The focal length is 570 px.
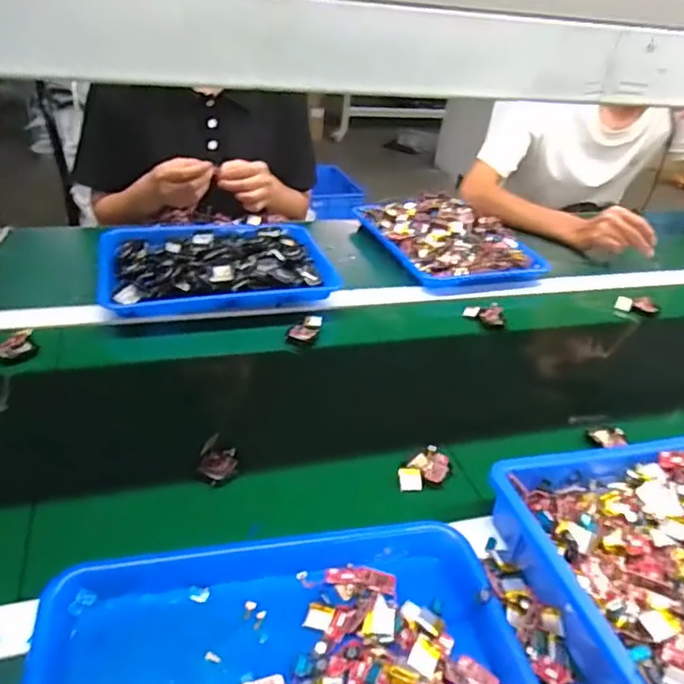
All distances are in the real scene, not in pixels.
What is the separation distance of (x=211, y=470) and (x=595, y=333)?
3.509 feet

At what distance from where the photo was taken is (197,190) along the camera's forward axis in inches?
35.00

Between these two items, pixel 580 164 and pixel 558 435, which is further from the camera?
pixel 580 164

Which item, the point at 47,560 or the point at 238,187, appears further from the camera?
the point at 238,187

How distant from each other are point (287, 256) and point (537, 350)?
774 millimetres

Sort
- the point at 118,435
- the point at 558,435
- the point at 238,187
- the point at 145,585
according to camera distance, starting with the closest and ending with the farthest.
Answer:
the point at 145,585 < the point at 558,435 < the point at 238,187 < the point at 118,435

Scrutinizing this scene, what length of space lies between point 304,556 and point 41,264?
0.848 m

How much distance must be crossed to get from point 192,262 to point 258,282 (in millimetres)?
96

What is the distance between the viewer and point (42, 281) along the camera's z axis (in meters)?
1.067

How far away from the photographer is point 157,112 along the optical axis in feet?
3.139

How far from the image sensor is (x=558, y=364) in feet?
4.518

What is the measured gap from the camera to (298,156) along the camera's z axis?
3.540ft

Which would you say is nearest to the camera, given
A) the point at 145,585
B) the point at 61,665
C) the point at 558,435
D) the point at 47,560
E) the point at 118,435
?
the point at 61,665

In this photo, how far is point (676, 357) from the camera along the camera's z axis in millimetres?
1275

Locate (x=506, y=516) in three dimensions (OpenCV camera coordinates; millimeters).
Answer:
(143, 151, 498)

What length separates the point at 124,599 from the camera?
417 millimetres

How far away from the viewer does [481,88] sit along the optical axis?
1.085 feet

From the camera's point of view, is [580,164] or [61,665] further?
[580,164]

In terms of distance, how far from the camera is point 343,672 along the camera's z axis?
0.391m

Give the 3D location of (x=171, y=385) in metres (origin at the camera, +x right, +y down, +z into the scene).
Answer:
(-0.376, 0.095, 1.238)

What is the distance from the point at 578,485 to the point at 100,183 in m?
0.912

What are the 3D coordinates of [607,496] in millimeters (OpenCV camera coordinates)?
(230, 135, 503)

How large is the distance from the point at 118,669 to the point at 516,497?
330 millimetres
